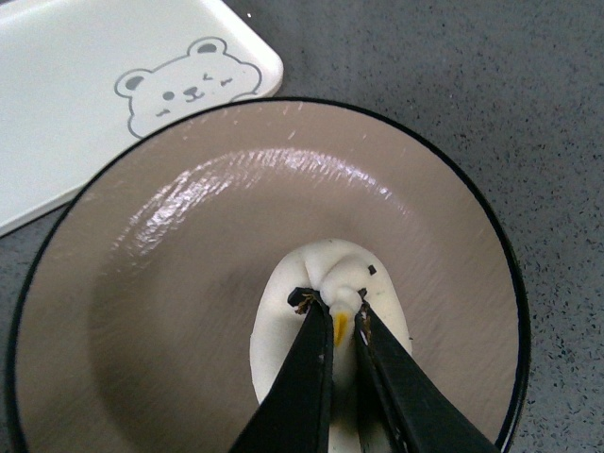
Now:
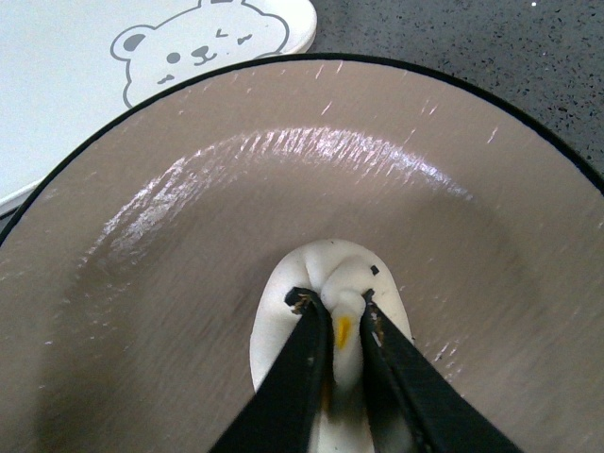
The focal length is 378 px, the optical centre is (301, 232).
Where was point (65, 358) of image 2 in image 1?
[105, 313]
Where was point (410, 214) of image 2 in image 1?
[351, 207]
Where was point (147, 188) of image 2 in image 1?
[161, 192]
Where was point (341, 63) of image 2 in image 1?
[301, 103]
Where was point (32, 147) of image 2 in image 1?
[51, 167]
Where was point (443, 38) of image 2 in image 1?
[379, 83]
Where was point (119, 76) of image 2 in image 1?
[123, 110]
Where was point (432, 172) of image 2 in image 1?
[366, 178]
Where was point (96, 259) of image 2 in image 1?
[123, 245]
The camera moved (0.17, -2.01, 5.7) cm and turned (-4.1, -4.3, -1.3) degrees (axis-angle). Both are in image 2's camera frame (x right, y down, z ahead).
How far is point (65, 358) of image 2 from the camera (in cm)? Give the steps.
Same point in image 1: (105, 313)
Lens distortion: small
Without the rotation = (105, 313) rotated by (4.1, 4.3, 1.3) degrees = (140, 279)
Shift in y = 279 - 358 = -79 px
Pixels from centre = 279 - 232 = 47 px
Depth = (focal length × move down - pixels from centre × move ahead) / shift = (378 × (-2.01) - 47 × 5.7) / (-79) = (-759.78 - 267.9) / (-79) = -1027.68 / (-79) = 13.0 cm
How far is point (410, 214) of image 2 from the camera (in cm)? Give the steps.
Same point in image 1: (351, 207)
Lens distortion: small
Without the rotation = (351, 207) rotated by (4.1, 4.3, 1.3) degrees = (382, 181)
Shift in y = 181 - 214 = -33 px
Pixels from centre = 181 - 232 = -51 px
Depth = (focal length × move down - pixels from centre × move ahead) / shift = (378 × (-2.01) - (-51) × 5.7) / (-33) = (-759.78 - (-290.7)) / (-33) = -469.08 / (-33) = 14.2 cm
